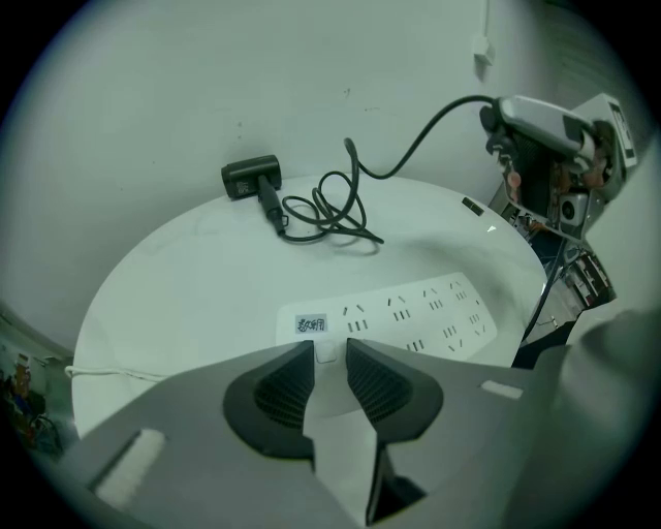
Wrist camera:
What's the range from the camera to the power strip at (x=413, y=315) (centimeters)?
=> approximately 13.8 centimeters
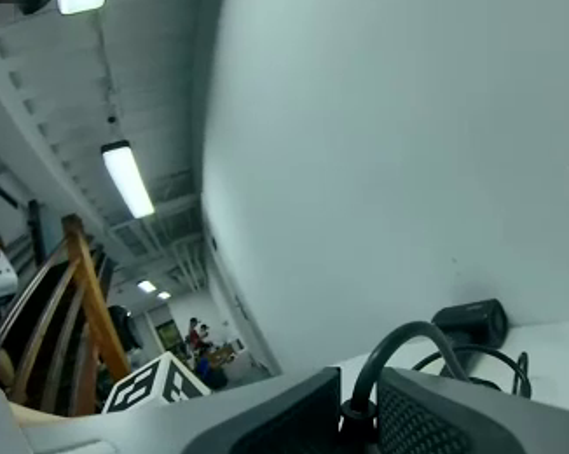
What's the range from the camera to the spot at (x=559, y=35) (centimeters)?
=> approximately 15.4 centimeters
